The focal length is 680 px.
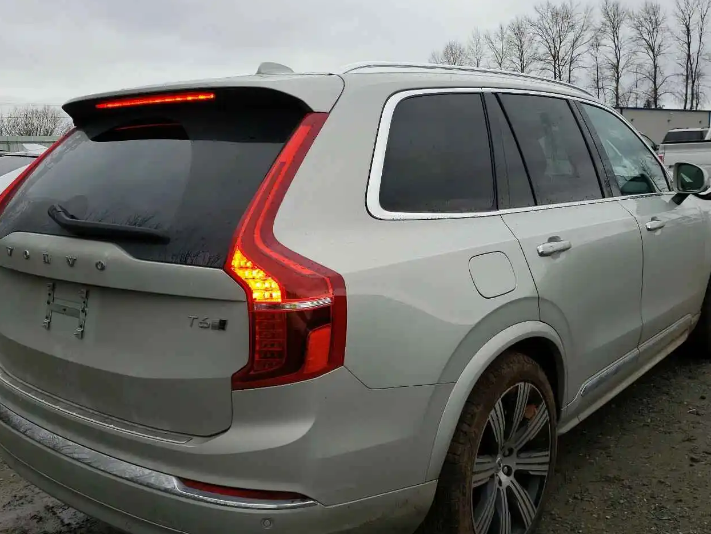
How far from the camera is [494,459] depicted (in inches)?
94.3

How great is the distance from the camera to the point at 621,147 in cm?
372

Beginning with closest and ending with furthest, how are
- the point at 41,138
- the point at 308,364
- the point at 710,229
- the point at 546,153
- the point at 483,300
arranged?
the point at 308,364 < the point at 483,300 < the point at 546,153 < the point at 710,229 < the point at 41,138

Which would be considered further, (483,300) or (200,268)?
(483,300)

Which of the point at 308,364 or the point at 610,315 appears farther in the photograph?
the point at 610,315

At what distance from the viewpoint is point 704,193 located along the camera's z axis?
438 cm

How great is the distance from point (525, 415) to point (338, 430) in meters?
0.99

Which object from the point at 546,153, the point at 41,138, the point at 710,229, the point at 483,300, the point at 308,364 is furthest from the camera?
the point at 41,138

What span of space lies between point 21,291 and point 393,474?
139cm

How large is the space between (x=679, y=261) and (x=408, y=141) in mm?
2337

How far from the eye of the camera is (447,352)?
81.8 inches

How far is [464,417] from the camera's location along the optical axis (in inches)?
86.7

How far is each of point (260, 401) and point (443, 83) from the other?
142 cm

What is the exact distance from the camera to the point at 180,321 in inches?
73.7

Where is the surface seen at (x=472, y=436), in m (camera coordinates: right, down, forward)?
(0.38, 0.56, 2.21)

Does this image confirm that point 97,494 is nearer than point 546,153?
Yes

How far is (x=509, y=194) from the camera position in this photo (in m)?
2.66

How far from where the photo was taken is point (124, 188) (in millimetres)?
2166

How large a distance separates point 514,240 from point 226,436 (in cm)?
127

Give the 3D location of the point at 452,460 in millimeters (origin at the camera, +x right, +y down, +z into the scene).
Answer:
(311, 617, 2155)

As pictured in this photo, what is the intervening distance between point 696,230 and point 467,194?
239 centimetres

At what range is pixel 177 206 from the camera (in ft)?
6.53

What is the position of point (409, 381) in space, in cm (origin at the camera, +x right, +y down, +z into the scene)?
(16, 33, 198)
